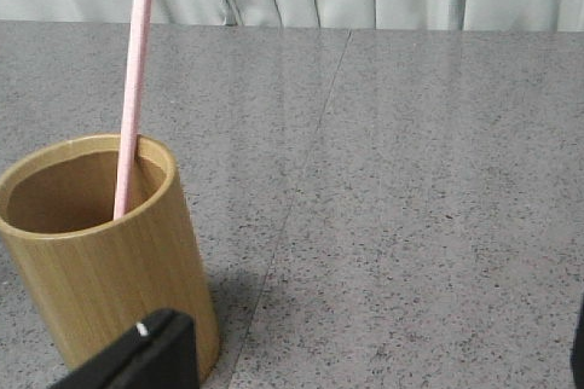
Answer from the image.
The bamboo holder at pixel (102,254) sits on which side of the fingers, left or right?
left

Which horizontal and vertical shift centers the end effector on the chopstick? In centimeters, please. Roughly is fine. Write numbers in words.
left twelve centimetres, up two centimetres

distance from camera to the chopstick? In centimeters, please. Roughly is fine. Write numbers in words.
twenty-nine centimetres

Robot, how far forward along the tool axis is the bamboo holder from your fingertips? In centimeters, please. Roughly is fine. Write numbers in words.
thirteen centimetres

